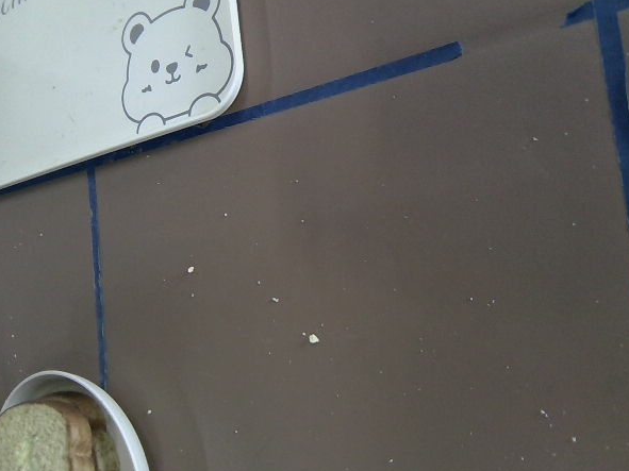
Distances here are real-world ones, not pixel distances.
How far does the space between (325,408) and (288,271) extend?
92 mm

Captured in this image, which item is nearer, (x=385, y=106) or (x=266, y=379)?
(x=385, y=106)

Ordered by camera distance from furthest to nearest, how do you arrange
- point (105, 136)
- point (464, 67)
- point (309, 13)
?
point (105, 136) > point (309, 13) > point (464, 67)

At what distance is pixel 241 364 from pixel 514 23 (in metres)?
0.277

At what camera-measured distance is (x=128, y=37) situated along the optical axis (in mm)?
411

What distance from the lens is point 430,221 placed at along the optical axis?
0.942ft

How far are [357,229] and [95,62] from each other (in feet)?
0.955

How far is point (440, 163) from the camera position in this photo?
285 millimetres

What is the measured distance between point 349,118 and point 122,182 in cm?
21.1

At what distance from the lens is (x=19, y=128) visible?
48.2cm

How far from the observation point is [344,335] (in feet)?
1.026

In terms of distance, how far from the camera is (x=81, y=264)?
1.436 ft

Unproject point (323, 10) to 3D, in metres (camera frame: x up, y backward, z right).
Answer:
(0.150, -0.324, 0.006)

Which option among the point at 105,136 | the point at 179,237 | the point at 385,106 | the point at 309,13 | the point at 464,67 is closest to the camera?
the point at 464,67

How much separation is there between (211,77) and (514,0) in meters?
0.212

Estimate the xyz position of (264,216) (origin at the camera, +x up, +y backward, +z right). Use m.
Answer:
(0.013, -0.344, -0.035)

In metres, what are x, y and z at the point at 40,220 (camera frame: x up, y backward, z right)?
(0.014, -0.468, -0.259)

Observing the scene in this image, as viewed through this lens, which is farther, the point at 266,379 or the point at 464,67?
the point at 266,379

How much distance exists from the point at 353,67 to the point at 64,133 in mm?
287

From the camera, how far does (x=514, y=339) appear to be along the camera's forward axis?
0.264 m

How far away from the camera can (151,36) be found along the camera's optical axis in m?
0.397

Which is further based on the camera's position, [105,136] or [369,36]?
[105,136]

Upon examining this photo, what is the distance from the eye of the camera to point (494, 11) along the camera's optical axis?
27.1cm
